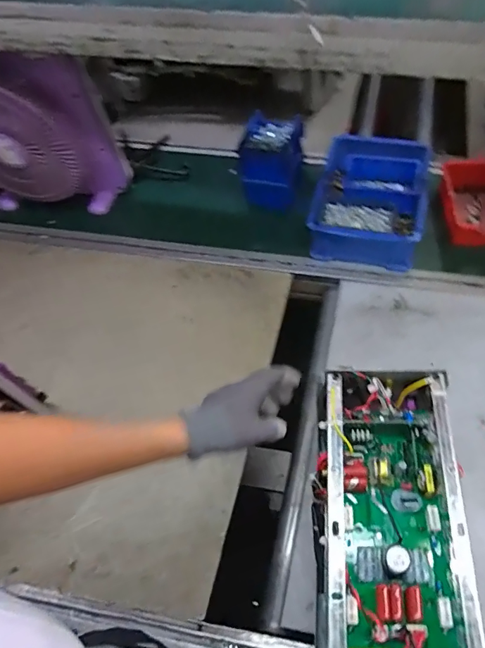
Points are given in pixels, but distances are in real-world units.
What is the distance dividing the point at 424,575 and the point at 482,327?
1.696ft

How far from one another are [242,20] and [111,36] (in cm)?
18.2

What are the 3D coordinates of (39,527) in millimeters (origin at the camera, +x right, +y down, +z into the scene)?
(-281, 288, 631)

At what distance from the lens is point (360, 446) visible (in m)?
0.45

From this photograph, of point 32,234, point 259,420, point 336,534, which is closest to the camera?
point 336,534

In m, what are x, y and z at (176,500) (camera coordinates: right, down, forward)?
(-0.095, 0.262, 0.641)

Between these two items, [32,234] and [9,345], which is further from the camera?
[32,234]

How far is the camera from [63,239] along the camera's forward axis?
39.84 inches

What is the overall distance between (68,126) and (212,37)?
38.5 cm

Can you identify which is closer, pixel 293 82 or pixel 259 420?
pixel 259 420

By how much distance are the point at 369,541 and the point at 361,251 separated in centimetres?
61.0

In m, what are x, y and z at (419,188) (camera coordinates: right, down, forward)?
(0.354, -0.263, 0.872)

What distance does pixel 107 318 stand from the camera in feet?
2.92

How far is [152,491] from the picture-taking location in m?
0.65

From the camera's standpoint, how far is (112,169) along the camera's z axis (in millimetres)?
1024

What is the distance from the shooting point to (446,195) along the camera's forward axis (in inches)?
35.86

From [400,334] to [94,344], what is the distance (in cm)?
57.2

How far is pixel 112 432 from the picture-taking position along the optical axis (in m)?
0.41

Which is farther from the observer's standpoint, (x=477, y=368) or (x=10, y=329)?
(x=10, y=329)

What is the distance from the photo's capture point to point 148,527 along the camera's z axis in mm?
626

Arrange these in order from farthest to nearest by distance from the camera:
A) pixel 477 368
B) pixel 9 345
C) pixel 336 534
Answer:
pixel 9 345
pixel 477 368
pixel 336 534

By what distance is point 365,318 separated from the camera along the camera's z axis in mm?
808

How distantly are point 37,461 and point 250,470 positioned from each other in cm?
55.8
